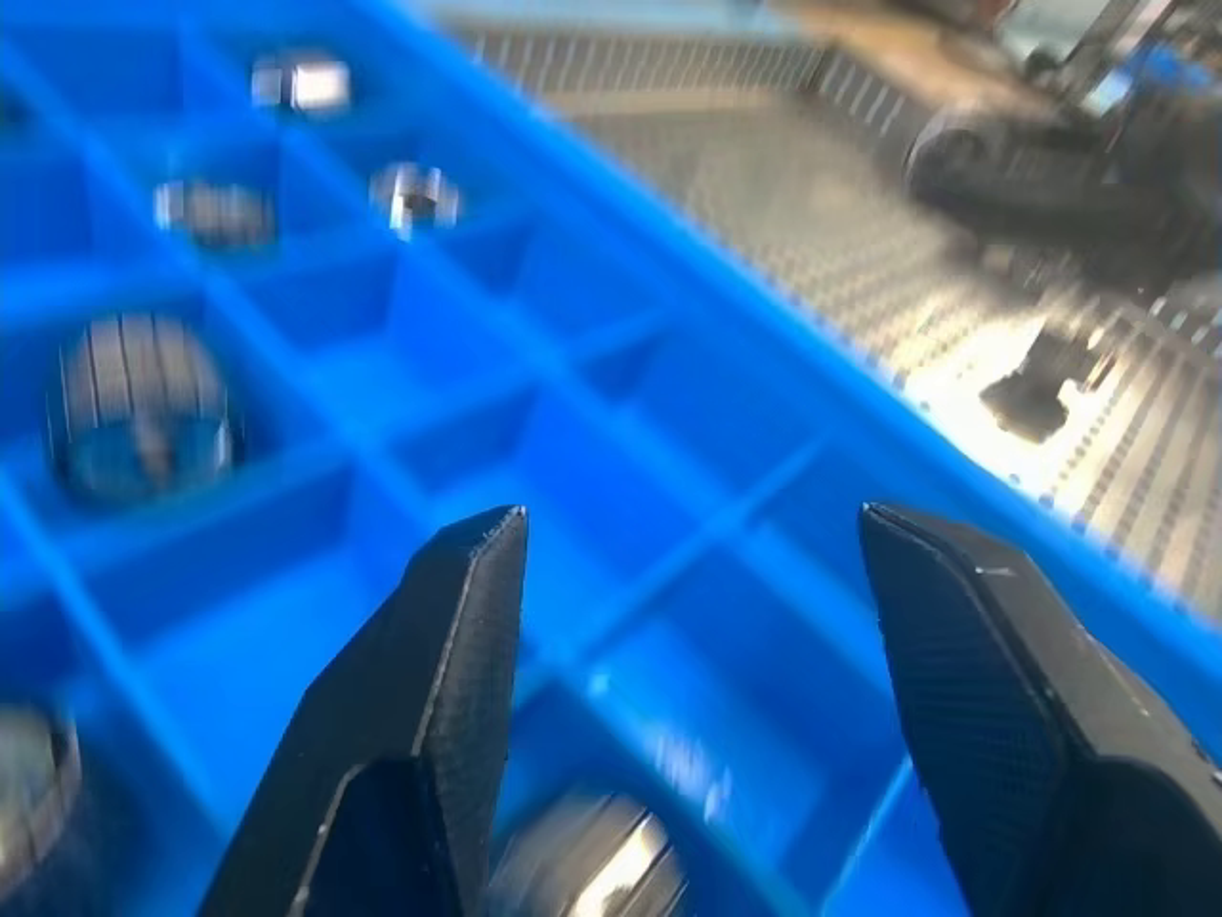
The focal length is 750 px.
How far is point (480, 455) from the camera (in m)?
0.17
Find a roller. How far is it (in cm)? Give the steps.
Location: (581, 864)
Opposite edges: (505, 853), (676, 853)
Apparent span = 676 - 505 = 171 px
Real span ≈ 2.6 cm
Depth = focal length · real span / apparent span = 750 · 2.6 / 171 = 11.4 cm
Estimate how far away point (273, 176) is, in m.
0.20
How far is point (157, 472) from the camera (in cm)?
13.9
